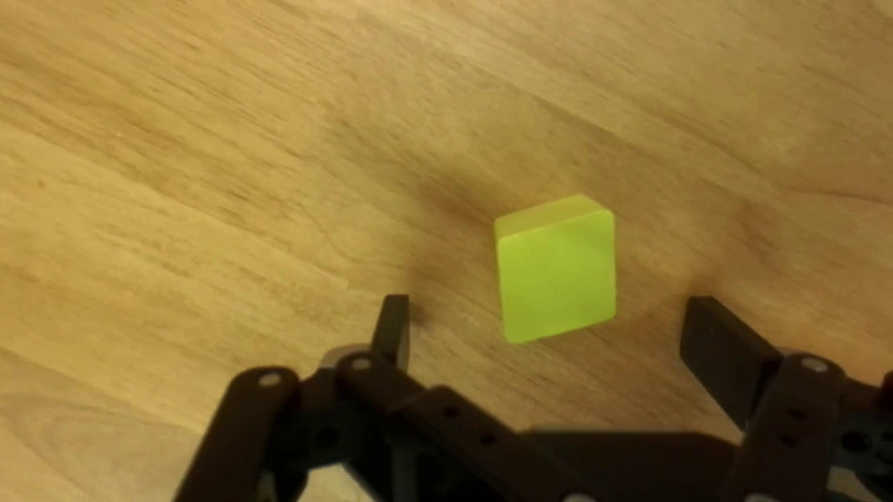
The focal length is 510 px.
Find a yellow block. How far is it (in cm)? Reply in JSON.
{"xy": [558, 275], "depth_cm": 12.8}
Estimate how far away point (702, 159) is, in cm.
15.2
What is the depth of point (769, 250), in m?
0.156
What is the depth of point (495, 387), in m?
0.172
